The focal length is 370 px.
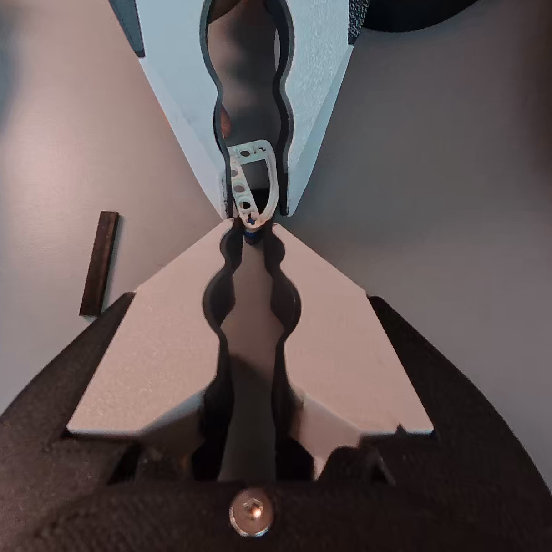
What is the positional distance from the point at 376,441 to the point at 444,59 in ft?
0.661

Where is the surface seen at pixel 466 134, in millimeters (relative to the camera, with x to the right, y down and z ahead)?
(90, -69, 179)

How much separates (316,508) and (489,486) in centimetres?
2.9

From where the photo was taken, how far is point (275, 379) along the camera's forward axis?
0.147m

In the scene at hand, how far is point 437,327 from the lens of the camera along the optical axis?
0.154 metres

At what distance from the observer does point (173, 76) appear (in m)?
0.115

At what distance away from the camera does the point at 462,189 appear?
17.1 centimetres

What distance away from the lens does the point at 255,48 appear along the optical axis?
19.1 centimetres

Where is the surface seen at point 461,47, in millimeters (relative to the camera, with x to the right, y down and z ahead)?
(96, -120, 193)

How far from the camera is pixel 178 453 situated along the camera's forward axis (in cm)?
7.0

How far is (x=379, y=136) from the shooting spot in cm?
17.8

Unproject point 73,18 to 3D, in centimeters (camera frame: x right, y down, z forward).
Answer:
(-11.5, -14.6, 19.5)

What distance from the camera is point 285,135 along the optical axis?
13.5 cm

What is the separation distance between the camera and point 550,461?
14.2 cm

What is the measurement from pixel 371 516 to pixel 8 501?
53 mm
